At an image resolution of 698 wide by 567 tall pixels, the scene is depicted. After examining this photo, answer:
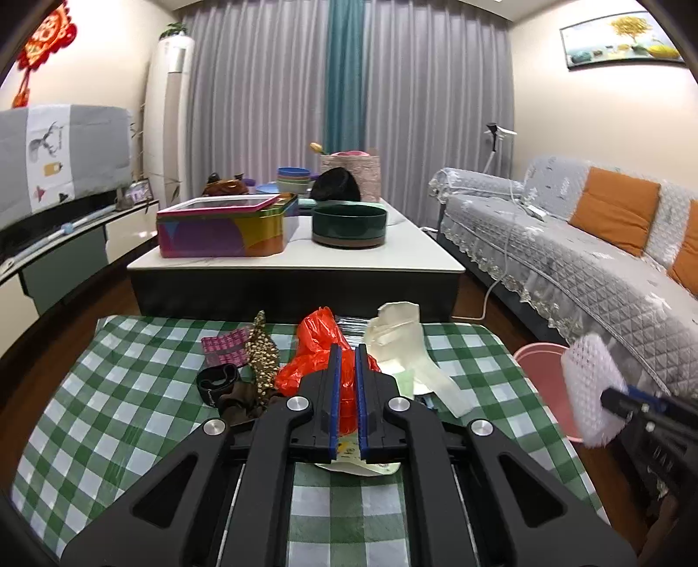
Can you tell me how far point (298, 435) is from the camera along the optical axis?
6.5 cm

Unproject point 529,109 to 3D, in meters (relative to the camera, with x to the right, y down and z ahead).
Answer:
(1.522, -1.482, 1.519)

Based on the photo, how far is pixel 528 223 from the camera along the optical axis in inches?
36.37

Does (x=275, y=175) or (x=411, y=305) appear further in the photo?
(x=275, y=175)

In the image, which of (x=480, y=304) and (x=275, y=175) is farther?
(x=275, y=175)

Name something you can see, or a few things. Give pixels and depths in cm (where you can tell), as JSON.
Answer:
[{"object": "green checked table", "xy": [131, 393], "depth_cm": 24.2}, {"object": "crumpled red plastic bag", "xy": [321, 345]}, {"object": "low white table", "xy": [297, 257], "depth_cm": 41.1}]

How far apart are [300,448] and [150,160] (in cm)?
215.0

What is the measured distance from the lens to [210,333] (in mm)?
374

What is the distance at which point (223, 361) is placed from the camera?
1.031ft

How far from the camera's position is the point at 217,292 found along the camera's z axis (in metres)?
0.390

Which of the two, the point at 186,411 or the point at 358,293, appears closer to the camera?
the point at 186,411

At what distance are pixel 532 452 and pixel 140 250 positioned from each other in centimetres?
194.1

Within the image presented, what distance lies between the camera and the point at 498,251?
105.4 cm

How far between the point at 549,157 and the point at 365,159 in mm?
1498

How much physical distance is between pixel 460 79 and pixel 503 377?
2505 mm

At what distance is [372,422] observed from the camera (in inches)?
2.74

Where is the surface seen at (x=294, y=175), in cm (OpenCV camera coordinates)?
(-18.1, -35.9, 82.7)

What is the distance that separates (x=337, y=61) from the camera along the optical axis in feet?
5.240
